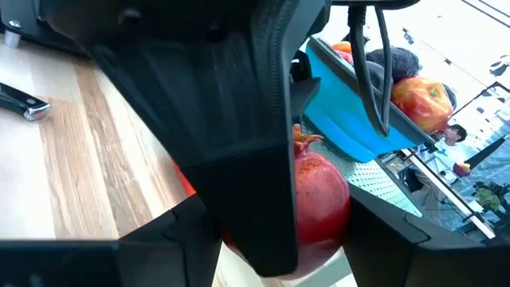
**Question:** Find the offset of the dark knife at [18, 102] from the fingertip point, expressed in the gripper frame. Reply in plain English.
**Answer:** The hand-frame displacement from the fingertips to the dark knife at [18, 102] is 225mm left, 11mm up and 135mm forward.

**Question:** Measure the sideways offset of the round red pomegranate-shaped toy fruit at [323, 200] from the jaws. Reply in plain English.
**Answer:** The side offset from the fingertips to the round red pomegranate-shaped toy fruit at [323, 200] works out to 10mm right.

